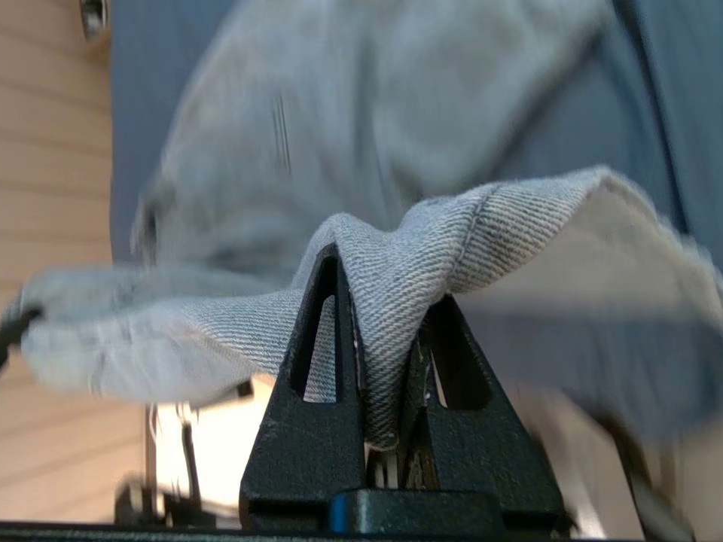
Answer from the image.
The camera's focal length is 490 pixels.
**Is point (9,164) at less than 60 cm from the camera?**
No.

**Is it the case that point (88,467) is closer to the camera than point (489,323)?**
No.

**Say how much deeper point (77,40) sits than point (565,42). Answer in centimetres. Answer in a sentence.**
The distance from the camera to point (77,40) minus the distance to point (565,42) comes out to 85.6 cm.

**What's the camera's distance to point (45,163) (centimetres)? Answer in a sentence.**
From where the picture was taken, point (45,163) is about 115.6 cm away.

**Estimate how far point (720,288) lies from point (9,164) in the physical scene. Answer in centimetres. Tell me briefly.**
Straight-line distance, point (9,164) to point (720,288): 133.8 cm.

